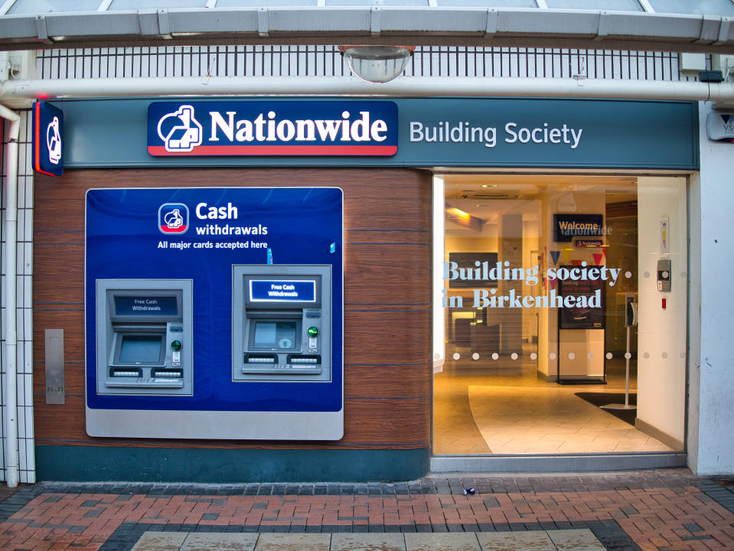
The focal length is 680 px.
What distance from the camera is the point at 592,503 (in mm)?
5523

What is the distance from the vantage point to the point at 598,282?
6598mm

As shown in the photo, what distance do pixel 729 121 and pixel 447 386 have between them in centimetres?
349

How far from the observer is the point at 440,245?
21.0ft

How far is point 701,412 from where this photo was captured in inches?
242

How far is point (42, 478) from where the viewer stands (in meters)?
6.12

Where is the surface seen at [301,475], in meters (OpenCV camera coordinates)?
(-0.58, 1.77, 6.04)

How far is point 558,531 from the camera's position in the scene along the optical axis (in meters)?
4.96

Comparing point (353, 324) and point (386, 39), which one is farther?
point (353, 324)

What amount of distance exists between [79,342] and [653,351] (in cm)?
541

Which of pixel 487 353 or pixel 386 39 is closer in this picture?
pixel 386 39

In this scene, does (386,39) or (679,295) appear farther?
(679,295)

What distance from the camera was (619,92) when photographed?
585 centimetres

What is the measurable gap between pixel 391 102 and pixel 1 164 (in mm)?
3490

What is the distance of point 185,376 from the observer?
19.7ft

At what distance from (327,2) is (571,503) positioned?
14.0ft

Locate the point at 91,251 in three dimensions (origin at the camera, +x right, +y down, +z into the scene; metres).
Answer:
(-2.45, -0.21, 6.08)

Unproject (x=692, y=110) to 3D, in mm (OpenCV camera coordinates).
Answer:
(2939, -1490, 6184)

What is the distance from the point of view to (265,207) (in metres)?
6.04

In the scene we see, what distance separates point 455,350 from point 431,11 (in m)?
3.22

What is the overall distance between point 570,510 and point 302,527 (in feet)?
6.88
